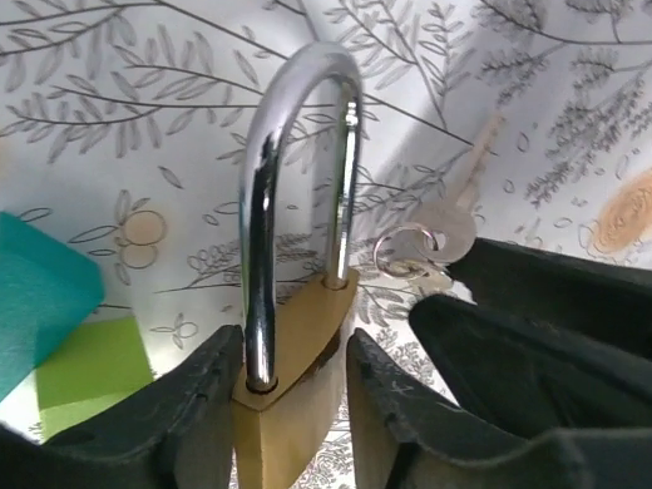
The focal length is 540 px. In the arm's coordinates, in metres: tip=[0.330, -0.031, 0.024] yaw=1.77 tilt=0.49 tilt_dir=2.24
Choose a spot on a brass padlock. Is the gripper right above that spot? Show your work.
Brass padlock: at (291, 380)
Where the gripper would land: (291, 335)
Gap right in the image ~ -0.009 m
Gap up in the image ~ 0.007 m, after correcting for the viewing angle (in raw pixels, the point is below the landing spot)
Image right, in the arm's axes = (cos(yaw), sin(yaw)) = (cos(1.77), sin(1.77)) = (-0.198, 0.980)
Image up, in the arm's axes = (-sin(yaw), cos(yaw)) = (-0.980, -0.198)
Move = gap right * image right + gap up * image up = -0.009 * (-0.198, 0.980) + 0.007 * (-0.980, -0.198) = (-0.005, -0.010) m
Target = tip + move = (0.330, -0.031) + (-0.005, -0.010) = (0.325, -0.041) m
Length of the move = sqrt((-0.005)**2 + (-0.010)**2) = 0.011 m
Lined up (within 0.02 m)? 0.011 < 0.02, so yes
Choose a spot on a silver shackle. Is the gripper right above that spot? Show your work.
Silver shackle: at (321, 62)
Where the gripper would land: (291, 335)
Gap right in the image ~ 0.007 m
Gap up in the image ~ 0.073 m
Image right, in the arm's axes = (cos(yaw), sin(yaw)) = (cos(1.77), sin(1.77)) = (-0.198, 0.980)
Image up, in the arm's axes = (-sin(yaw), cos(yaw)) = (-0.980, -0.198)
Move = gap right * image right + gap up * image up = 0.007 * (-0.198, 0.980) + 0.073 * (-0.980, -0.198) = (-0.073, -0.008) m
Target = tip + move = (0.330, -0.031) + (-0.073, -0.008) = (0.257, -0.039) m
Length of the move = sqrt((-0.073)**2 + (-0.008)**2) = 0.073 m
Lined up (within 0.02 m)? 0.073 >= 0.02, so no
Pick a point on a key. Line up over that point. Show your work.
Key: at (443, 215)
Where the gripper would land: (291, 335)
Gap right in the image ~ 0.054 m
Gap up in the image ~ 0.020 m
Image right, in the arm's axes = (cos(yaw), sin(yaw)) = (cos(1.77), sin(1.77)) = (-0.198, 0.980)
Image up, in the arm's axes = (-sin(yaw), cos(yaw)) = (-0.980, -0.198)
Move = gap right * image right + gap up * image up = 0.054 * (-0.198, 0.980) + 0.020 * (-0.980, -0.198) = (-0.030, 0.049) m
Target = tip + move = (0.330, -0.031) + (-0.030, 0.049) = (0.300, 0.018) m
Length of the move = sqrt((-0.030)**2 + 0.049**2) = 0.057 m
Lined up before moving (within 0.02 m)? 0.057 >= 0.02, so no
